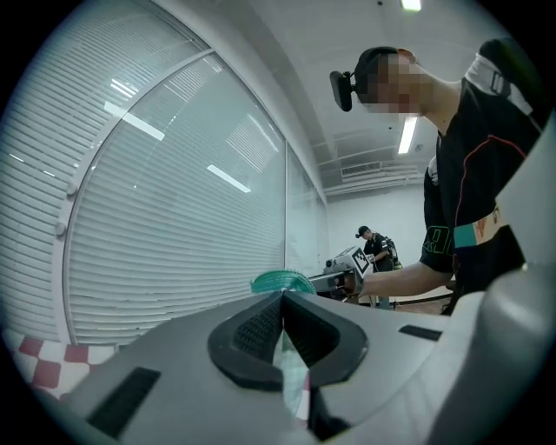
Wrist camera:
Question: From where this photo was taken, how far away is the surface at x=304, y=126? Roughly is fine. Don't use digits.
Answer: two hundred eleven centimetres

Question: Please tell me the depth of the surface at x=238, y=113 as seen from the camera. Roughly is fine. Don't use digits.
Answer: sixty-nine centimetres

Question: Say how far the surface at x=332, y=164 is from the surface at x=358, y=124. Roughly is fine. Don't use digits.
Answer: one hundred twelve centimetres

